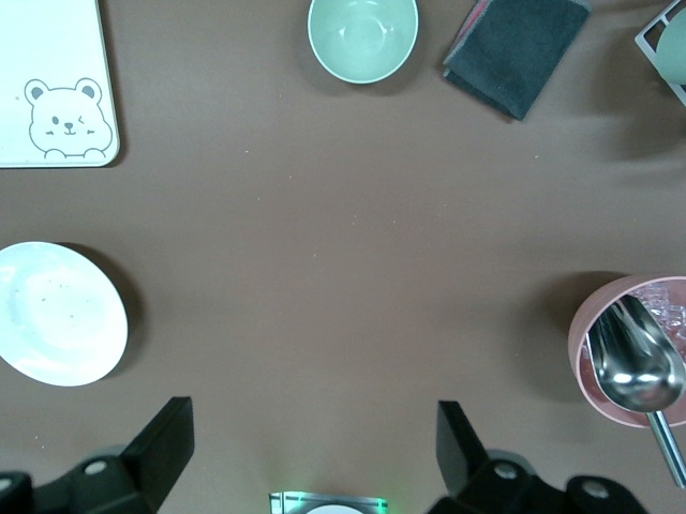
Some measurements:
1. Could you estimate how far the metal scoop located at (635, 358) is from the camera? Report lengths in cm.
approximately 50.3 cm
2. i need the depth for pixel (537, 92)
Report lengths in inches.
approximately 19.1 in
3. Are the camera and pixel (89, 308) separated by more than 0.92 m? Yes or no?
no
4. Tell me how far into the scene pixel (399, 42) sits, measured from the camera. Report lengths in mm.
approximately 473 mm
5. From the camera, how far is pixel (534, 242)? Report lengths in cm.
approximately 55.0 cm
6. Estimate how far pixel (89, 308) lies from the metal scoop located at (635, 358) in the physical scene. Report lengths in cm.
approximately 74.4 cm
